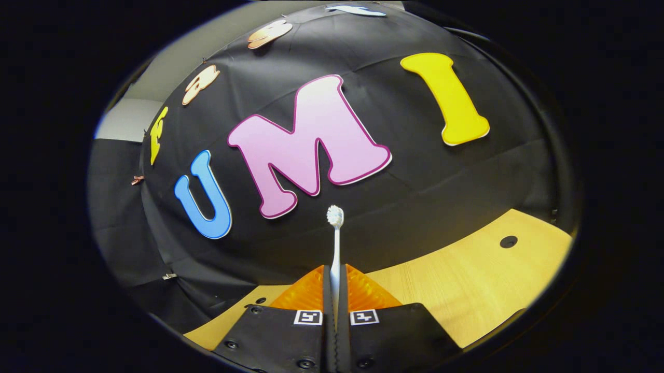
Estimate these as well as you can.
What's nearer the camera in this picture, the spot at 257,91 or the spot at 433,120? Answer: spot at 433,120
What's nearer the camera in this picture, the spot at 340,177 or the spot at 236,247? Answer: spot at 340,177
What's nearer the camera in this picture, the spot at 455,190 or the spot at 219,138? Answer: spot at 455,190
